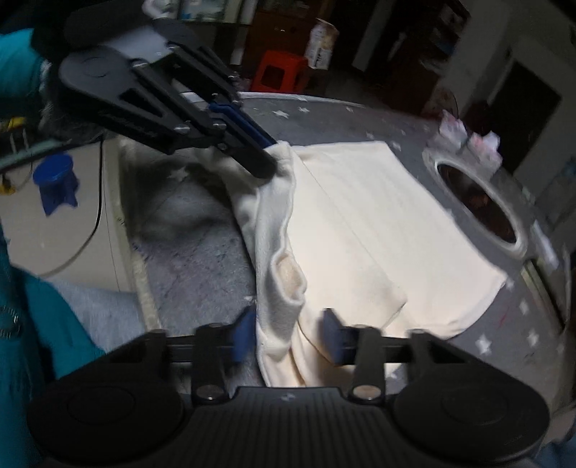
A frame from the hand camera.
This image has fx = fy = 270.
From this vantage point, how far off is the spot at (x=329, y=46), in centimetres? 175.8 centimetres
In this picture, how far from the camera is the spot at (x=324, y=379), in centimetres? 14.9 centimetres
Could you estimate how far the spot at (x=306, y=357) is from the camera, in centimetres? 15.6 centimetres
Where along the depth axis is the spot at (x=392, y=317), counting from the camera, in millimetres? 187 millimetres
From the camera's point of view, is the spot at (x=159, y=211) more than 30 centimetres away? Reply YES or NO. NO
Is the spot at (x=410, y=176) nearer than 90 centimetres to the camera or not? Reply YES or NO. YES
